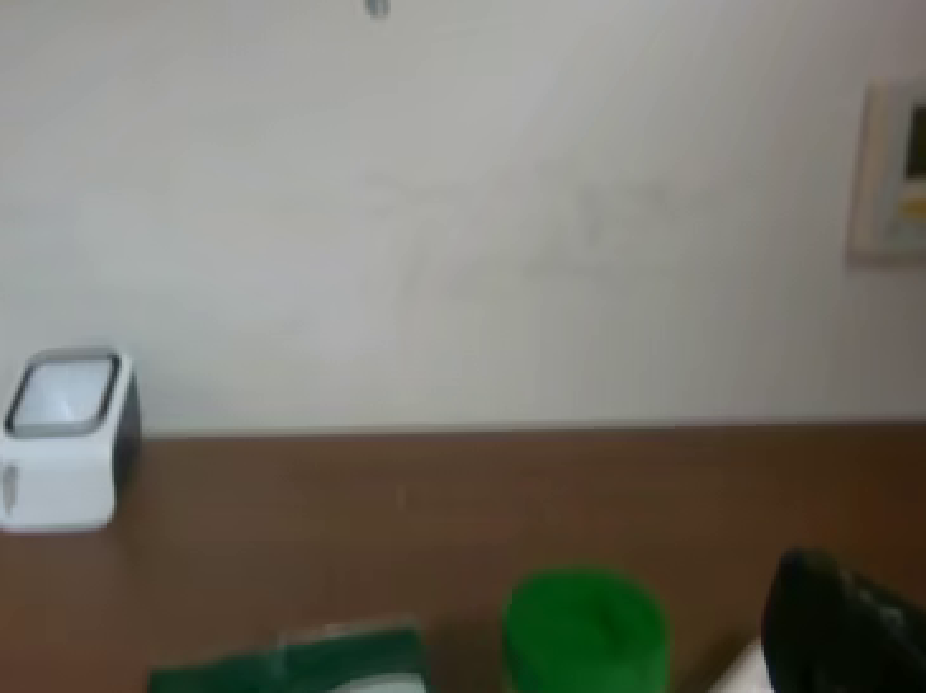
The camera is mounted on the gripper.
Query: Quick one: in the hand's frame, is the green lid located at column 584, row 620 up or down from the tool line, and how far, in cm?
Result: down 19.1
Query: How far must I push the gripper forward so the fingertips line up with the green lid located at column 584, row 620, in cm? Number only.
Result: 17.7
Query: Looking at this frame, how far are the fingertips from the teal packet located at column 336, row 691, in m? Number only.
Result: 0.344
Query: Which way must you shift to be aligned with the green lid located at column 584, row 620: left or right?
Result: right
